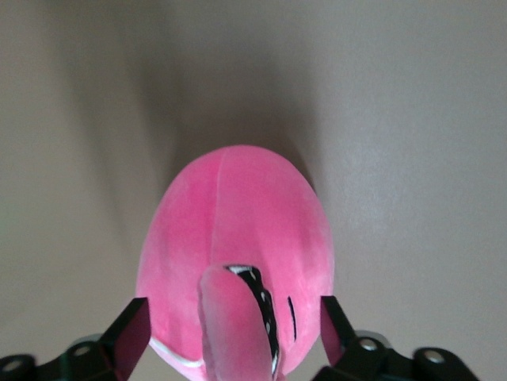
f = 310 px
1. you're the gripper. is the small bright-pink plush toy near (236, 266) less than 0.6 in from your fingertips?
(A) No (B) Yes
(A) No
